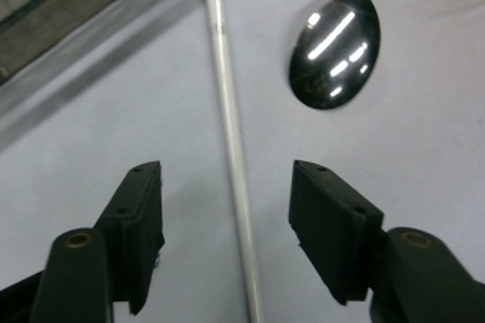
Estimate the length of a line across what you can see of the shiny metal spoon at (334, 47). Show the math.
True size ≈ 3.8 cm
Edge pixels: (300, 33), (374, 64)
Apparent size = √((374 - 300)² + (64 - 33)²) = 80 px
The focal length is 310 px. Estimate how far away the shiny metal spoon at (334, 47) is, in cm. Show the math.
Depth = focal length × true size / apparent size = 310 × 3.8 / 80 = 14.7 cm
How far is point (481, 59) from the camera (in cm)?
15.1
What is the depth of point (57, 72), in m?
0.14
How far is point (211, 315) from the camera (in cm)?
14.1
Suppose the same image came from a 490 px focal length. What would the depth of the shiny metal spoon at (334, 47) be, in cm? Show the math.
Depth = focal length × true size / apparent size = 490 × 3.8 / 80 = 23.3 cm
